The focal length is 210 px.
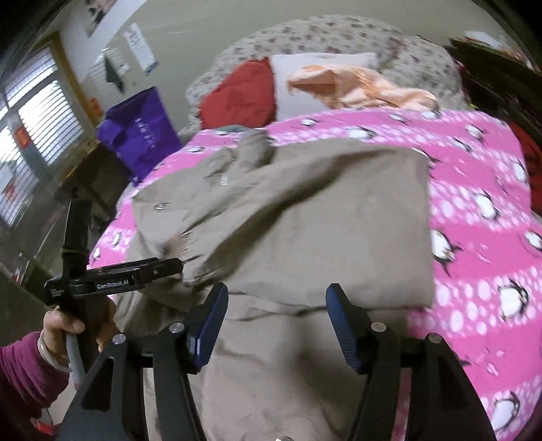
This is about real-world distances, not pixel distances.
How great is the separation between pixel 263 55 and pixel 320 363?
0.98 metres

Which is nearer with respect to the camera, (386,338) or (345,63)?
(386,338)

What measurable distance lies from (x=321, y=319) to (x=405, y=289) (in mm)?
88

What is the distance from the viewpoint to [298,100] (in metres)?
0.59

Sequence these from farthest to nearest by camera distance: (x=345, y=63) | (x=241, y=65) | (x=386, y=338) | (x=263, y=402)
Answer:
1. (x=241, y=65)
2. (x=345, y=63)
3. (x=263, y=402)
4. (x=386, y=338)

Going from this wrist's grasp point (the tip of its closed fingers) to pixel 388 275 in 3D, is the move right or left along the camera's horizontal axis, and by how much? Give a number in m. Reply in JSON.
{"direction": "right", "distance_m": 0.096}

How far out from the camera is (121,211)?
486 mm

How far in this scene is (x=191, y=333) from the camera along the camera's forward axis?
0.07 metres

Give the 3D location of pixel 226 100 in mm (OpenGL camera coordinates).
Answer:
(-197, 531, -708)

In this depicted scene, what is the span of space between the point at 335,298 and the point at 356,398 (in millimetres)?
131

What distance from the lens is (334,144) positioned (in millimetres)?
260

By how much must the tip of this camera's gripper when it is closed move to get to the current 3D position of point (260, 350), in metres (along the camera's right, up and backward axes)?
(-0.016, -0.086, -0.062)

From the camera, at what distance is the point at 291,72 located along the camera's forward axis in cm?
56.4

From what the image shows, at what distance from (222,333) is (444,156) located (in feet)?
1.27

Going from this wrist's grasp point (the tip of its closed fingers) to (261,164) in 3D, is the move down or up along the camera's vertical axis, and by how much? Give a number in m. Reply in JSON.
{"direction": "up", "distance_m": 0.134}

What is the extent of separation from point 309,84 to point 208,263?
61.4 centimetres

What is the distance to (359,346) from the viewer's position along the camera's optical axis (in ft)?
0.22

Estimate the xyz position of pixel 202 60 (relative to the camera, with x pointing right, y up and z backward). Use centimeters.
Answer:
(-45.7, 107.3, -91.9)

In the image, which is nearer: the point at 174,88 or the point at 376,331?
the point at 376,331

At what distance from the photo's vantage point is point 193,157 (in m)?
0.42

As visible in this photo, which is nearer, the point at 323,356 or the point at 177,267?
the point at 323,356

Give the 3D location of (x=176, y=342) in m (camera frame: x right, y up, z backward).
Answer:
(-0.039, -0.043, -0.067)

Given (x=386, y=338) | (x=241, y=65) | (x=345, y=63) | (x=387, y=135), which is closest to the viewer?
(x=386, y=338)

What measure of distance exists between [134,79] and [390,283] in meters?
2.04

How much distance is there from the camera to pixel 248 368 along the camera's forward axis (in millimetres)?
178

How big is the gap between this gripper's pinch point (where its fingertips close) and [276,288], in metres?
0.07

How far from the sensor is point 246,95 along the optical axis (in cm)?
68.3
